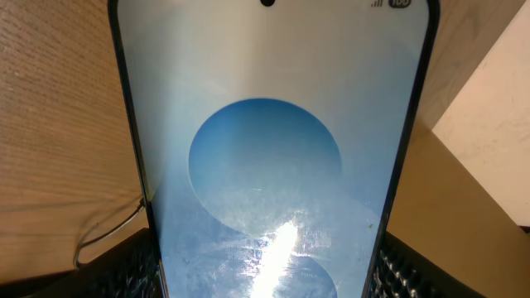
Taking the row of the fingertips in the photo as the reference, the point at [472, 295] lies below it.
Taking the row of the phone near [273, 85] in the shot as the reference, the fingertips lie below it.
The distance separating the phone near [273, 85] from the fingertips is 5.7 centimetres.
